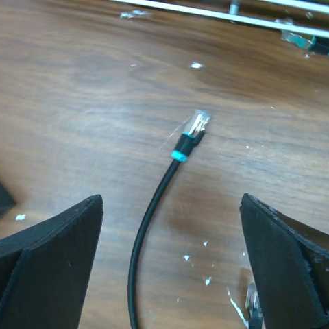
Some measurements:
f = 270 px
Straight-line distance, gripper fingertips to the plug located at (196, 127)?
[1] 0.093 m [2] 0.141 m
[1]
